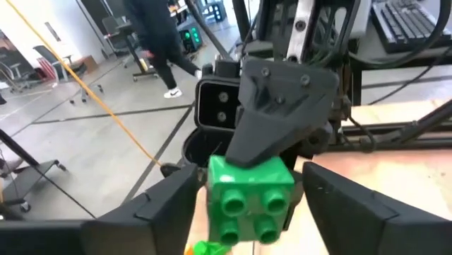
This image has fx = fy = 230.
### Does the small green brick measure wider than 4.9cm across? Return a boolean.
false

### Please report the distance between the lens and the small green brick. Answer in cm.
9.0cm

